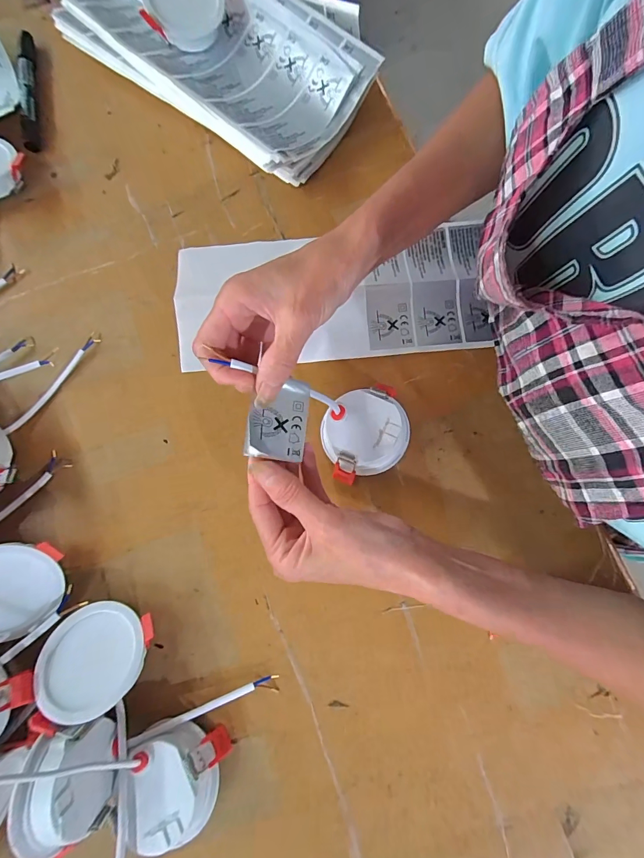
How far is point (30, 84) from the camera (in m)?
0.38
